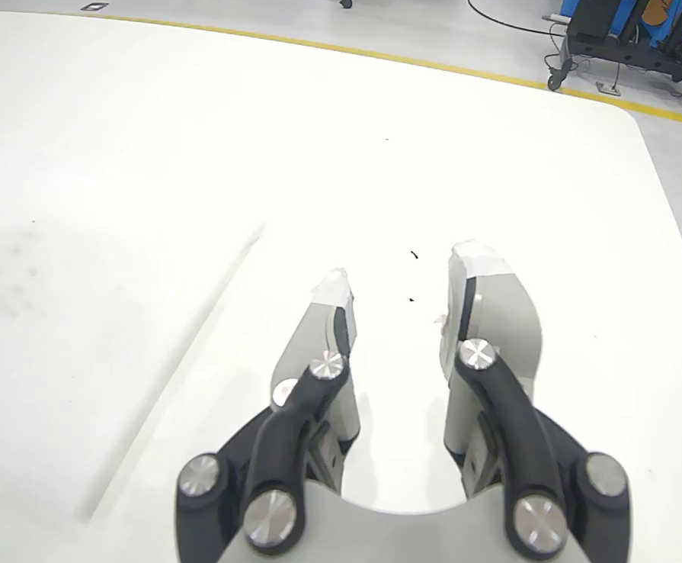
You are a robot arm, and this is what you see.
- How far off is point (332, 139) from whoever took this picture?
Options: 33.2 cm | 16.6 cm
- 33.2 cm
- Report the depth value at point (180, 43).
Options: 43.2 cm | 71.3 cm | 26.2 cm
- 43.2 cm
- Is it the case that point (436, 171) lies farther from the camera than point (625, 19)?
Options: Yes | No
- No
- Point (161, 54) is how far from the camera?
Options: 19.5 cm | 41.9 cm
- 41.9 cm
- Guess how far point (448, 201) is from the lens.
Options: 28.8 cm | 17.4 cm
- 28.8 cm
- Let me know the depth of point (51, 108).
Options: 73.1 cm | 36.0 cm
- 36.0 cm
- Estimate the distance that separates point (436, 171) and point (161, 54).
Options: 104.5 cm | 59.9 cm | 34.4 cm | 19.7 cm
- 34.4 cm
